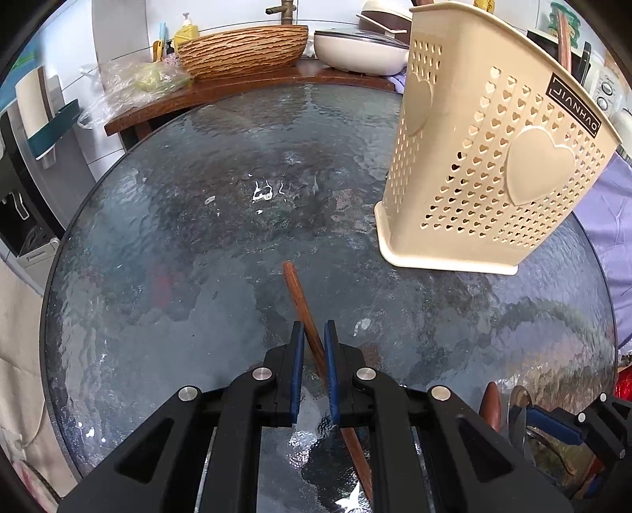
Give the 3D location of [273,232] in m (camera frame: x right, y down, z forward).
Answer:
(-0.030, -0.024, 0.173)

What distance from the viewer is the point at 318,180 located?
0.689 ft

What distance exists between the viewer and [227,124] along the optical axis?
284mm

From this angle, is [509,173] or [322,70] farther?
[322,70]

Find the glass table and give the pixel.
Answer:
(158, 256)

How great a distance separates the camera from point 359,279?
15.4cm

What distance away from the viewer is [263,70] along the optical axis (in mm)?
467

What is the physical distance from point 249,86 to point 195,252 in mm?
508

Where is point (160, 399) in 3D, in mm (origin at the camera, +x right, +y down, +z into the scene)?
(-89, 77, 103)

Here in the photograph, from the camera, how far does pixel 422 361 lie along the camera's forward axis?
0.124 meters

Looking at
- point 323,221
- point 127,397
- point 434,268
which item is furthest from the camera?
point 323,221

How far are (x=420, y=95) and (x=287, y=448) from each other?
0.607 feet

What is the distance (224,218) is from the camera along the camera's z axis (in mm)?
179

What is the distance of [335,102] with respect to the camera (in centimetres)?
34.5

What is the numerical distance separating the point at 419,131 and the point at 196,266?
0.158 metres

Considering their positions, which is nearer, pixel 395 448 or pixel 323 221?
pixel 395 448

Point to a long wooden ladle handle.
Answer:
[302,300]

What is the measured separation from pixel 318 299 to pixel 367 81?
0.616 meters

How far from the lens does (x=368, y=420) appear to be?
0.065 meters
